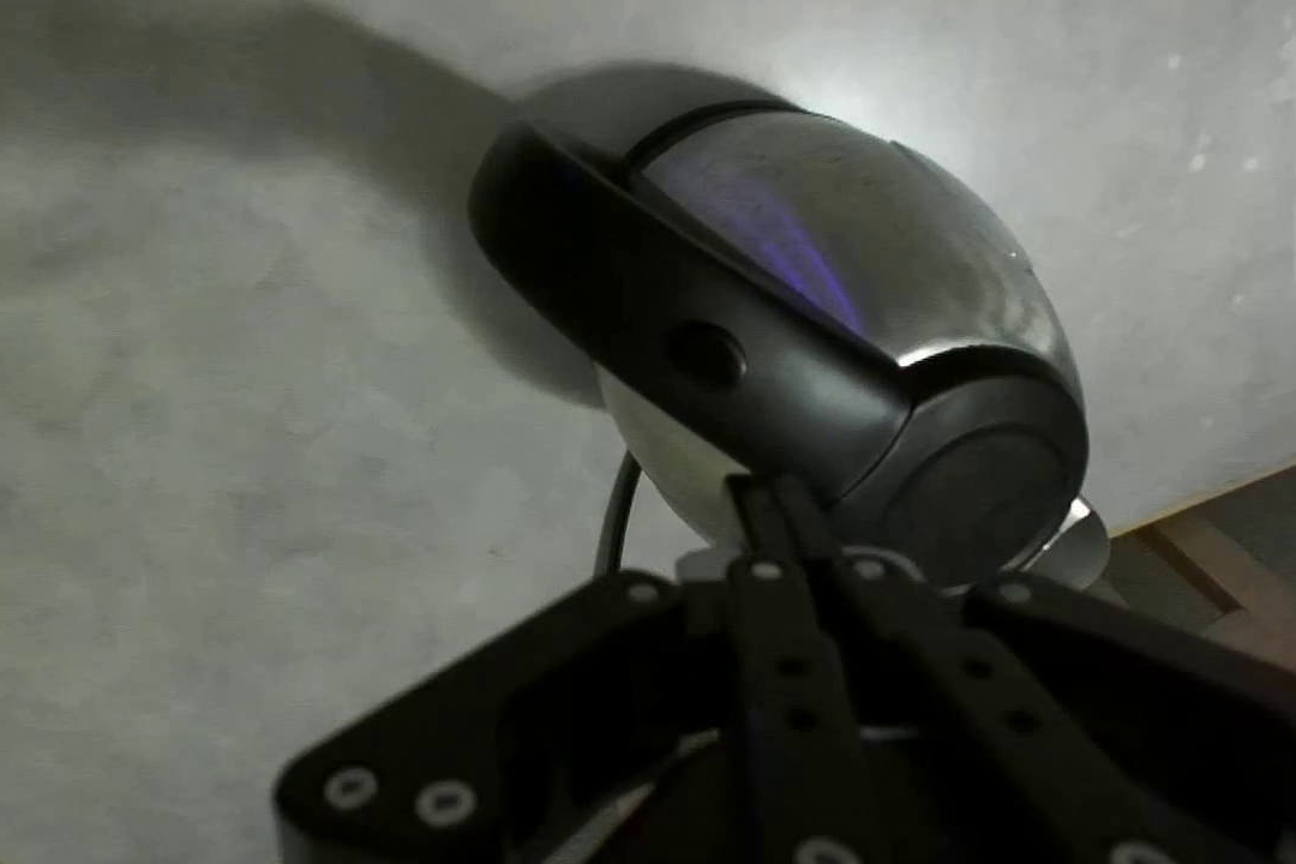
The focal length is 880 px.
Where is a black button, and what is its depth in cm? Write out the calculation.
Pixel: (703, 349)
Opposite edges: (669, 334), (743, 371)
Size in the image = √((743 − 669)² + (371 − 334)²) = 83 px
True size ≈ 1.9 cm
Depth = focal length × true size ÷ size in the image = 880 × 1.9 ÷ 83 = 20.1 cm
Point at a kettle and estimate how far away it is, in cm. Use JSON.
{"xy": [773, 337], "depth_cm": 20.3}
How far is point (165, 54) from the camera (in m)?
0.360
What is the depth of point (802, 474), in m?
0.213
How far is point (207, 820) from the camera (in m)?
0.552
